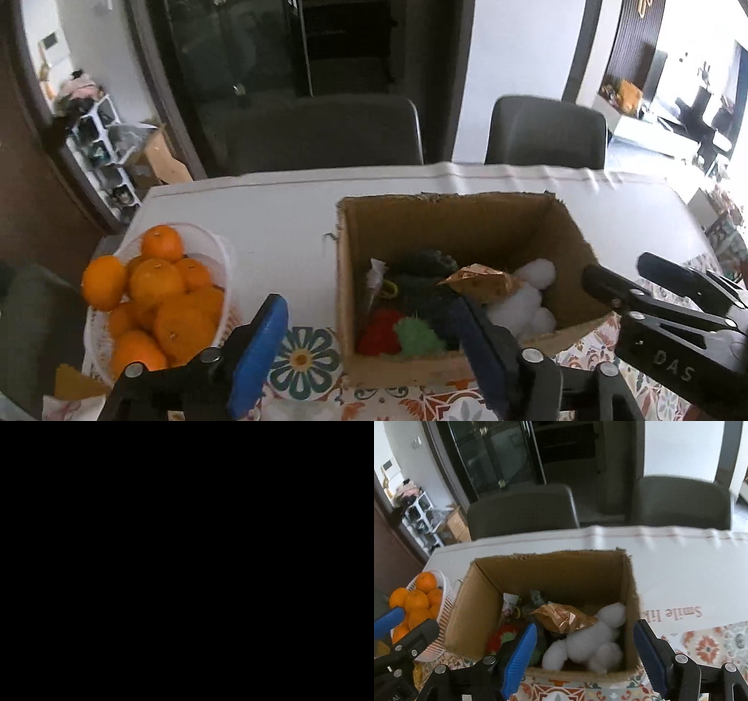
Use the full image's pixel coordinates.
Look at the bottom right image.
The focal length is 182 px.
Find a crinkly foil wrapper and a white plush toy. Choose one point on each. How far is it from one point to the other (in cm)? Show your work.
Crinkly foil wrapper: at (563, 617), depth ≈ 22.1 cm
White plush toy: at (596, 644), depth ≈ 22.8 cm
Offset across the image ≈ 5.7 cm
Depth offset = 22.8 - 22.1 = 0.7 cm
Distance = √(offset across the image² + depth offset²) = √(5.7² + 0.7²) = 5.7 cm
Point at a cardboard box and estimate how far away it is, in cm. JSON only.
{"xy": [540, 567], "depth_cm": 25.0}
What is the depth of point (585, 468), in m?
2.412
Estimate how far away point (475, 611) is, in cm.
24.1
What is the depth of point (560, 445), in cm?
235.6
